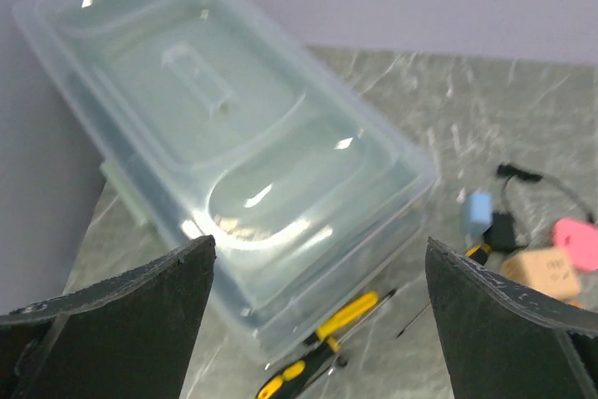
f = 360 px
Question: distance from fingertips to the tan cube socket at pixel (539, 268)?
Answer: About 13.9 inches

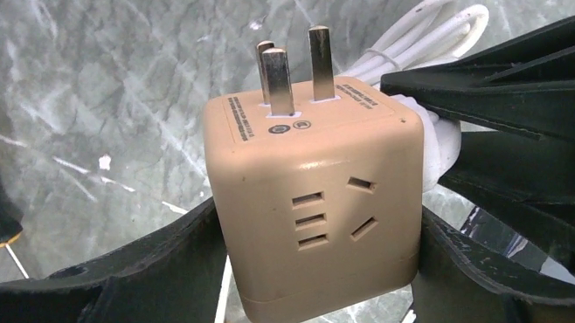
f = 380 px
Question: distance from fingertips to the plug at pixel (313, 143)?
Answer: About 2.5 inches

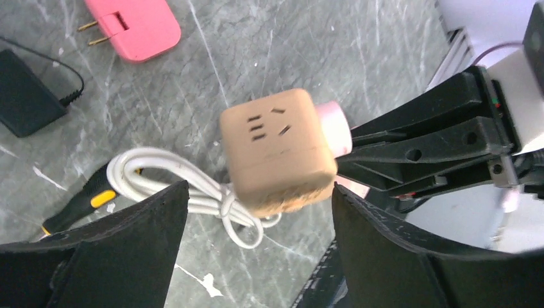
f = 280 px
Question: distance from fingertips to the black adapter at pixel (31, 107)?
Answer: About 6.6 inches

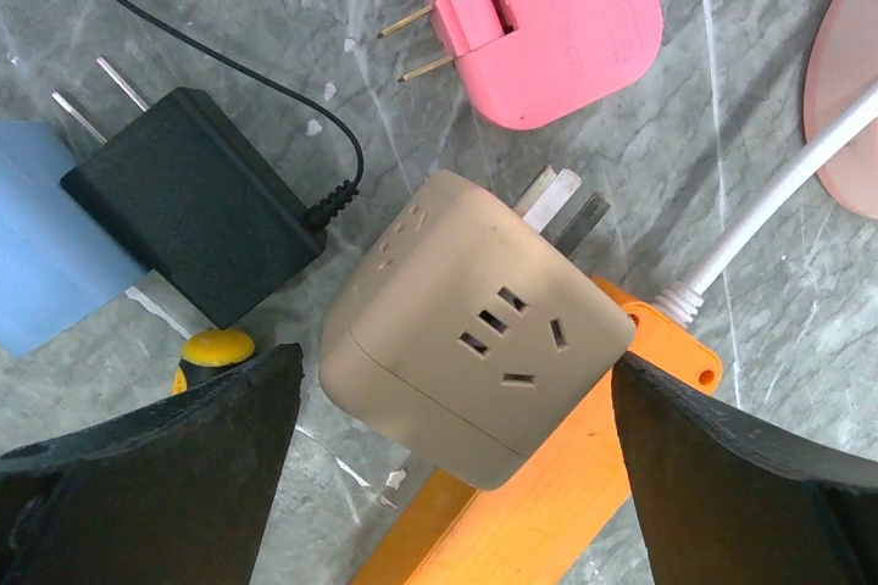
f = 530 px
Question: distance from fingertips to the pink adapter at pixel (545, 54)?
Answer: About 3.4 inches

